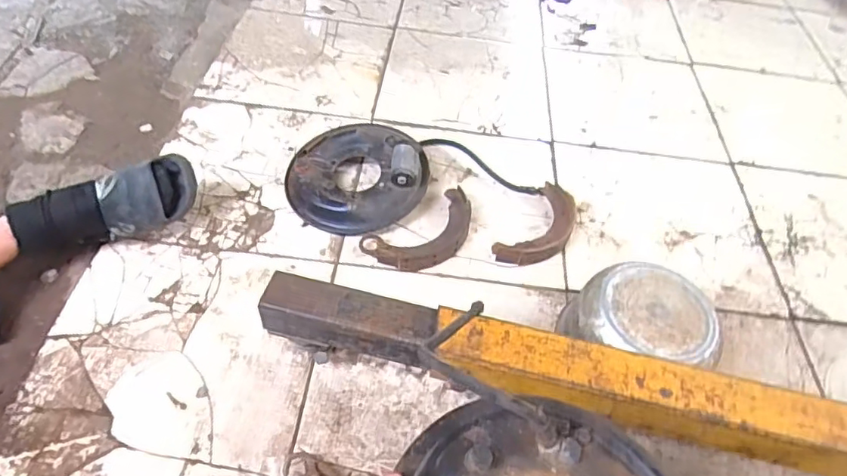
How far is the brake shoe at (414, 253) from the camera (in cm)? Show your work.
Edges: (361, 251), (465, 194)
Actual span parallel to the image plane ~ 21.6 cm
Span in the image = sqrt((465 - 361)**2 + (251 - 194)**2) = 119 px
Focal length ~ 550 px
Depth = focal length * actual span / span in the image = 550 * 21.6 / 119 = 99.8 cm
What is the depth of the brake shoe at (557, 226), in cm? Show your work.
Edges: (560, 186), (497, 261)
Actual span parallel to the image plane ~ 18.2 cm
Span in the image = sqrt((560 - 497)**2 + (261 - 186)**2) = 98 px
Depth = focal length * actual span / span in the image = 550 * 18.2 / 98 = 102.1 cm
